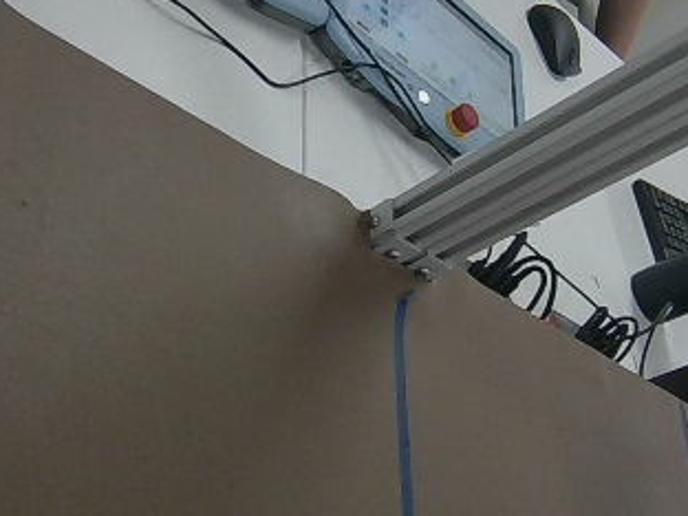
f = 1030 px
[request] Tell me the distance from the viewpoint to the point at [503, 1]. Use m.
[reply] About 1.332 meters
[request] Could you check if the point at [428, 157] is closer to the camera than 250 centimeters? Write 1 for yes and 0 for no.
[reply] 1
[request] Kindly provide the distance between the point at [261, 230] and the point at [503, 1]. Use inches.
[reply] About 31.9 inches
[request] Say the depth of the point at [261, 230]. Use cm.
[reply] About 63.1 centimeters
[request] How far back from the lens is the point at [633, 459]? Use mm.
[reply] About 861 millimeters
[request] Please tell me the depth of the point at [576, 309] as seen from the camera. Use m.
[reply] About 1.128 meters
